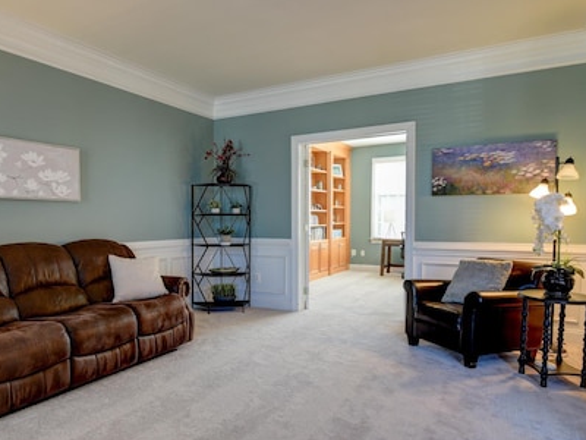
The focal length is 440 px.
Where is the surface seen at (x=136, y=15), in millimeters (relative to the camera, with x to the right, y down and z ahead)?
(-1254, -1626, 3418)

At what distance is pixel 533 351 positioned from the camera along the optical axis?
3.82m

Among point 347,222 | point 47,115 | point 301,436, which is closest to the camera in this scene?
point 301,436

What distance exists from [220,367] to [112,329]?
2.97 ft

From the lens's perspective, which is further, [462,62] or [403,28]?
[462,62]

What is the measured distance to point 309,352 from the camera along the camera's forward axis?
12.6 ft

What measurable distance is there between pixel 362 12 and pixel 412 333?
9.02 ft

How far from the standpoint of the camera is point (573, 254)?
4.46 meters

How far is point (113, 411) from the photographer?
250 cm

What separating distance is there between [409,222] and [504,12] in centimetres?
208

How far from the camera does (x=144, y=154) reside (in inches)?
190

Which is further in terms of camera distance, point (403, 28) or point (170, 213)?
point (170, 213)

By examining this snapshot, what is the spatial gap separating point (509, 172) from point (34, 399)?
4.54m

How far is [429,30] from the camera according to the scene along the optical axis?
4.10 m

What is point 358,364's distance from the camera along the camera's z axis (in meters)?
3.57

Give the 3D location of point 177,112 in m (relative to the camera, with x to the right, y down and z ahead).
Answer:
(-1.45, -1.33, 5.35)

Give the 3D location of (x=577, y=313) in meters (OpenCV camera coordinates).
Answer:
(2.58, 0.88, 4.48)

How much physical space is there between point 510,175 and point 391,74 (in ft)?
5.22

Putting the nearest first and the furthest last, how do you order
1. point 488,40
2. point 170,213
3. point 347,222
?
point 488,40 → point 170,213 → point 347,222

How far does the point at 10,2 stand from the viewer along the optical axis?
3078 millimetres

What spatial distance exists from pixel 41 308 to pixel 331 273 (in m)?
6.32

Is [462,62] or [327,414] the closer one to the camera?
[327,414]

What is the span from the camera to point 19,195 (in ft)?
11.2
